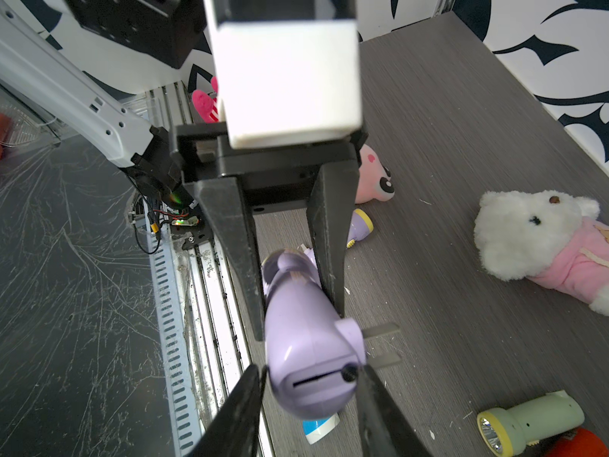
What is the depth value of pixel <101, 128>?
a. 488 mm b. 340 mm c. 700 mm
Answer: b
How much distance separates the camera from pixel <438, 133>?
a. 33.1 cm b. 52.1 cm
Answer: b
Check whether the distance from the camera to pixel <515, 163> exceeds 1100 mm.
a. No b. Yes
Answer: a
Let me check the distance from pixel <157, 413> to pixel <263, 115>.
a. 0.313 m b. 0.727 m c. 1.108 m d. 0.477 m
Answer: d
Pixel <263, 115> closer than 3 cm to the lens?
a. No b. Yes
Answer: a
